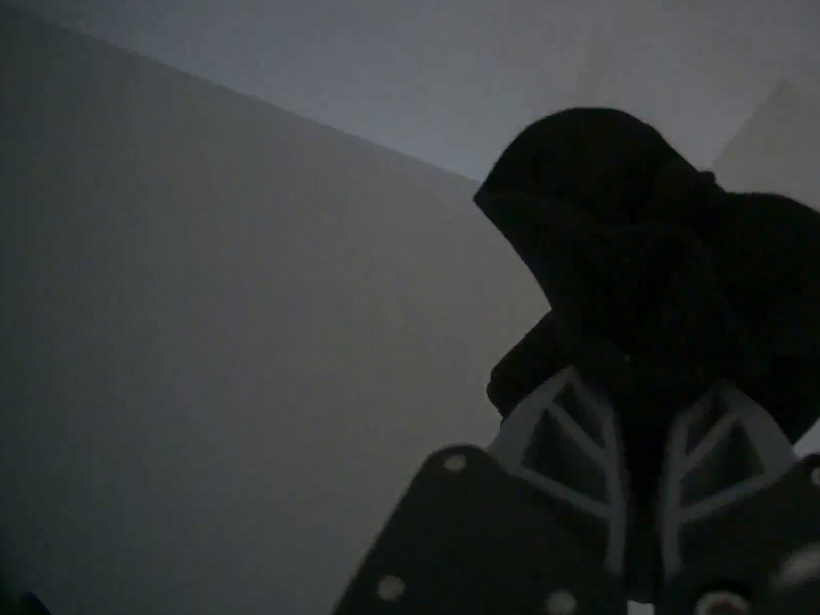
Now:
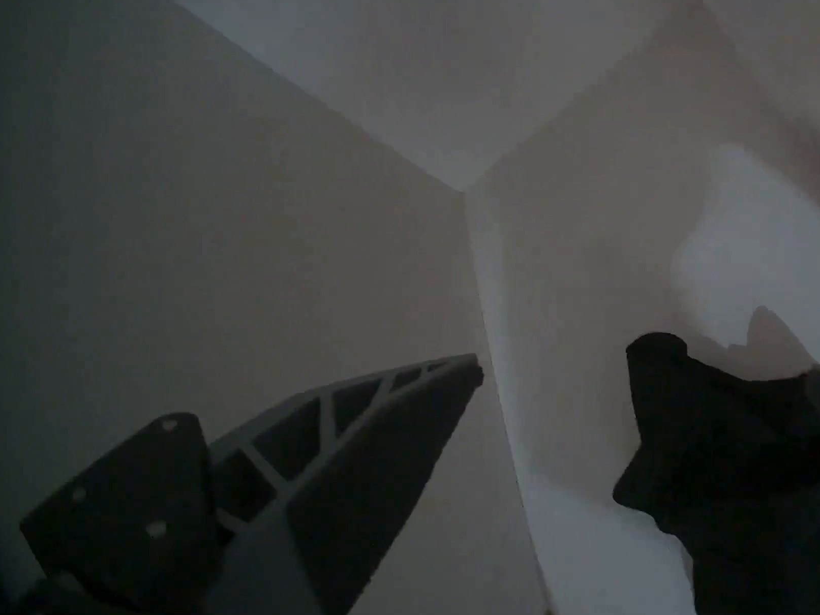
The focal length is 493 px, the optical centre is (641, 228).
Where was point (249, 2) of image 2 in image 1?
[452, 136]
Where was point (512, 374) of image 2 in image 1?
hidden
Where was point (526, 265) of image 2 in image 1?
hidden
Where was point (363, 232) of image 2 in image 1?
hidden
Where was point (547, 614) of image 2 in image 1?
hidden
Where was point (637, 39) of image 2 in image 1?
[776, 78]
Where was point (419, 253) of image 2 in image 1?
hidden
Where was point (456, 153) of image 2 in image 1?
hidden
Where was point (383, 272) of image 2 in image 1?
hidden
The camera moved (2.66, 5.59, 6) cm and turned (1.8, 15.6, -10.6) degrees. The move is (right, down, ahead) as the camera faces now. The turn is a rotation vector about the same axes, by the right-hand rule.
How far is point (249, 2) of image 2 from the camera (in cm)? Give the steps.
Same point in image 1: (452, 136)
Lens distortion: too large to triangulate
Estimated depth ≈ 30.8 cm
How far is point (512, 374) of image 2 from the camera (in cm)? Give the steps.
Same point in image 1: hidden, so can't triangulate
Estimated depth ≈ 37.5 cm
